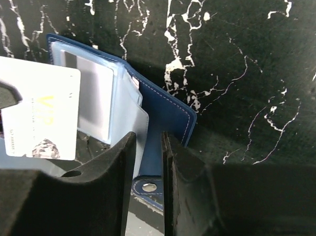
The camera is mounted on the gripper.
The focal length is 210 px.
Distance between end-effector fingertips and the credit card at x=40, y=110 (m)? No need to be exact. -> The credit card at x=40, y=110 is 0.08 metres away.
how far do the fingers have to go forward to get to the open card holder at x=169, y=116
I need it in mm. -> Approx. 17 millimetres.
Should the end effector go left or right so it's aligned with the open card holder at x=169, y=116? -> Going by the photo, right.
